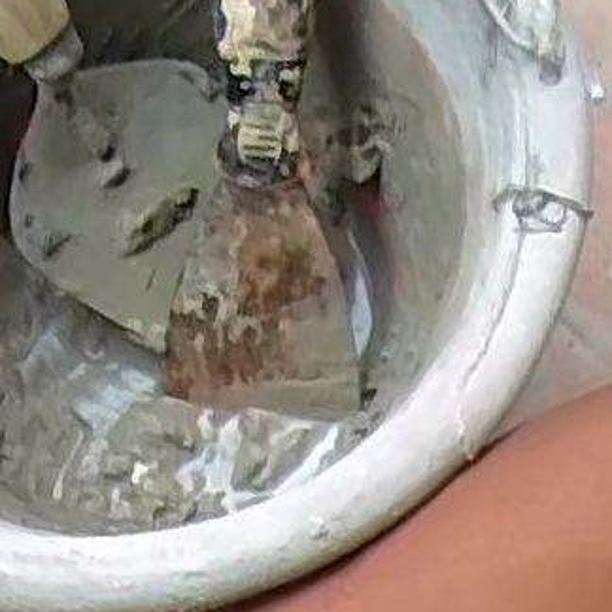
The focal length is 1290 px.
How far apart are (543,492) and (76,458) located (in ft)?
0.692

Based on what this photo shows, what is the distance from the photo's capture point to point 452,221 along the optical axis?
39.2 centimetres

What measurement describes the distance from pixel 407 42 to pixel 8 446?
203mm

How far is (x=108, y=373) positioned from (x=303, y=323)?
79mm

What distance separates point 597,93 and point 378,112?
128mm

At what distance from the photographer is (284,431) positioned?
462mm

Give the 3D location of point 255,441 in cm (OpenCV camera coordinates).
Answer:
(-1.8, 4.9, 46.1)

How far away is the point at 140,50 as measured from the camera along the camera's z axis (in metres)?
0.465

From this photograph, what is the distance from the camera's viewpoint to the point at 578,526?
0.976 feet

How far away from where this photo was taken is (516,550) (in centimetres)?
29.8

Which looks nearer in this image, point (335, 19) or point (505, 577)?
point (505, 577)

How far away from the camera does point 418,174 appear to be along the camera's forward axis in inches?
16.77

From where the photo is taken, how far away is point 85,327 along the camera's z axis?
0.481 metres

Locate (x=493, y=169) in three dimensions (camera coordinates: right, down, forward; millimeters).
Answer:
(52, -38, 354)

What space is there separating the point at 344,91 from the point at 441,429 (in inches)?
6.84

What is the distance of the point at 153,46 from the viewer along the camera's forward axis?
46.5 centimetres

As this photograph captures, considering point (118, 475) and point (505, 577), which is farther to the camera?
point (118, 475)

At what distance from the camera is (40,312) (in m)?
0.484

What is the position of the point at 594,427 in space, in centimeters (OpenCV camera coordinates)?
(7.0, 3.0, 31.1)

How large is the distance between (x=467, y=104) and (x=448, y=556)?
144mm
